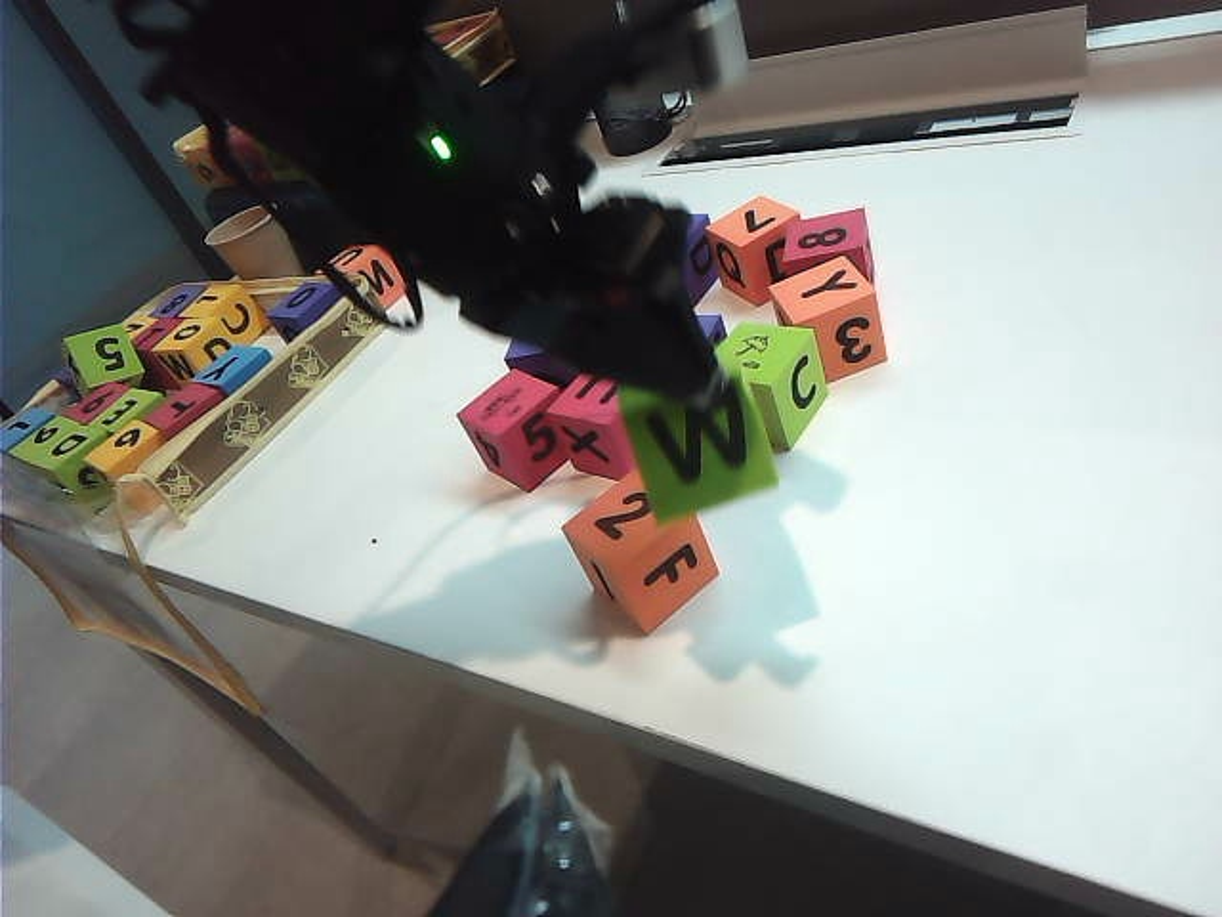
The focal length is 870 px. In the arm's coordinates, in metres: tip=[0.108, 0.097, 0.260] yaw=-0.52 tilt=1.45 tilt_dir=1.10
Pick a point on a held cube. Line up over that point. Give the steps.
Held cube: at (699, 451)
Spot straight below the gripper: below the image
Error right in the image ~ -0.007 m
Error up in the image ~ 0.214 m
Image right, in the arm's axes = (cos(yaw), sin(yaw)) = (cos(-0.52), sin(-0.52)) = (0.868, -0.497)
Image up, in the arm's axes = (-sin(yaw), cos(yaw)) = (0.497, 0.868)
Move = error right * image right + error up * image up = -0.007 * (0.868, -0.497) + 0.214 * (0.497, 0.868) = (0.100, 0.189) m
New position = tip + move = (0.108, 0.097) + (0.100, 0.189) = (0.208, 0.286) m
Distance to move = sqrt(0.100**2 + 0.189**2) = 0.214 m
Lined up before the move (within 0.02 m)? 0.214 >= 0.02, so no
